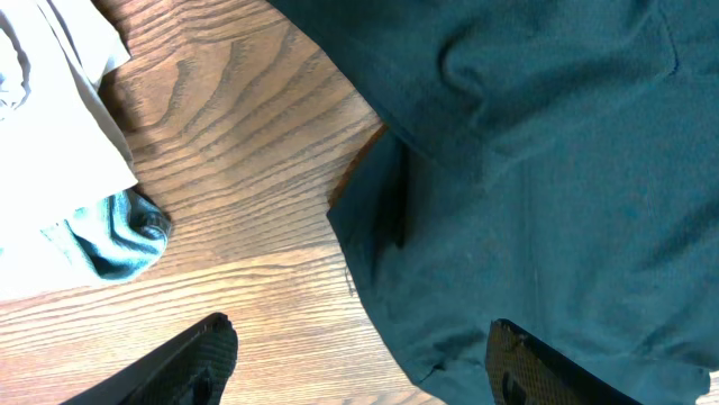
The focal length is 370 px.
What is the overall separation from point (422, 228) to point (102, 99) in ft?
0.607

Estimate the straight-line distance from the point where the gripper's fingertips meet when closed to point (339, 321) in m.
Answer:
0.178

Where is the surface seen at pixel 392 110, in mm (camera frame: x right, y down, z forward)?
(16, -46, 181)

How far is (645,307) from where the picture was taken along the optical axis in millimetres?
238

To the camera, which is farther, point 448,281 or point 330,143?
point 448,281

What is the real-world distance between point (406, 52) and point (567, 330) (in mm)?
217

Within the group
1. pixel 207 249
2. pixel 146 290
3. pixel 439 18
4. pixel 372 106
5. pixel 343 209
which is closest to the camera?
pixel 439 18

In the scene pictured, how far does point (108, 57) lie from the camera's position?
0.542 ft

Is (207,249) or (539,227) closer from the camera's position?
(539,227)

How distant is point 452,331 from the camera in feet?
0.840

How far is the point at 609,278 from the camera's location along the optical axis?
0.228 metres

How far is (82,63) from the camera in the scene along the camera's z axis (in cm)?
15.7

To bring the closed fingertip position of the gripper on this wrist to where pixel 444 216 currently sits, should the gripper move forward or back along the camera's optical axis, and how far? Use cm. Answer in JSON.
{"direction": "forward", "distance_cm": 10.6}

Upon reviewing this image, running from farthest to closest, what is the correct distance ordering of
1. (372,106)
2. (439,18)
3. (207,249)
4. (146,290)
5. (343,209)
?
1. (146,290)
2. (207,249)
3. (343,209)
4. (372,106)
5. (439,18)

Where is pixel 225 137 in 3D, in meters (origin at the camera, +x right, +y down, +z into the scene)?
(-0.074, -0.036, 0.198)

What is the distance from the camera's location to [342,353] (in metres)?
0.283

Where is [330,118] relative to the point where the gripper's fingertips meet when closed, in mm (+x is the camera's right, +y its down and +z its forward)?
(-15, -77, 94)

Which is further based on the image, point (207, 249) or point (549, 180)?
point (207, 249)

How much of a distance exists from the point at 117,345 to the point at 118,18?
0.833 feet

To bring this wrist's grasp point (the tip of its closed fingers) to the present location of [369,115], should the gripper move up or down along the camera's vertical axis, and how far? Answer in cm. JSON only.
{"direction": "up", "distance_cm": 7.9}

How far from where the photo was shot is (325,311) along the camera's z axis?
0.854ft

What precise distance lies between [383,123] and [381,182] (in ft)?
0.109

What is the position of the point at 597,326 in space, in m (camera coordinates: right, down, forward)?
(0.163, 0.085, 0.249)

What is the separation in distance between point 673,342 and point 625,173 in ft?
0.490

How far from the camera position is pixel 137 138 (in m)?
0.201

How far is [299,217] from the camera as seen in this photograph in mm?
221

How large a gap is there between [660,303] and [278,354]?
0.272 metres
